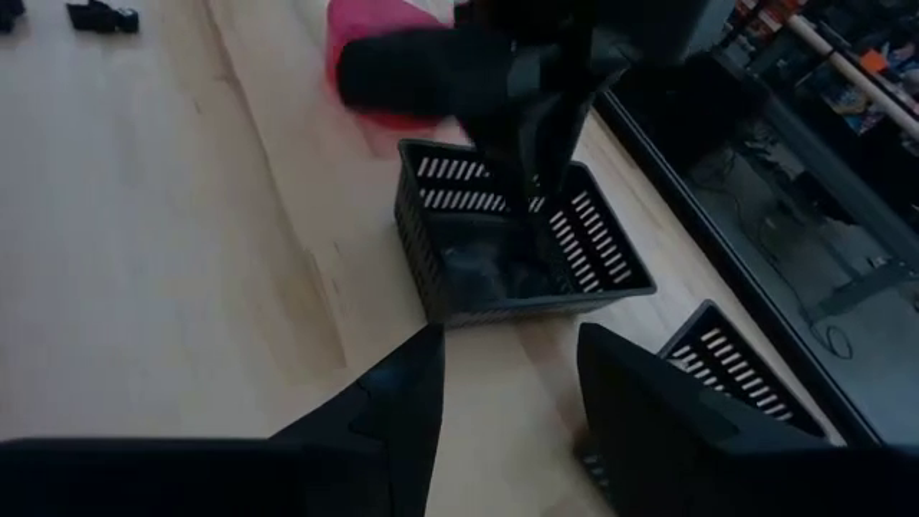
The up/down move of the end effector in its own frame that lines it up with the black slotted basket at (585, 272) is 2.8 inches down.
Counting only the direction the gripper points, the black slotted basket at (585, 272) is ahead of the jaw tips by 8.5 inches.
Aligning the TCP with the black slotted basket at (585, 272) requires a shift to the right.
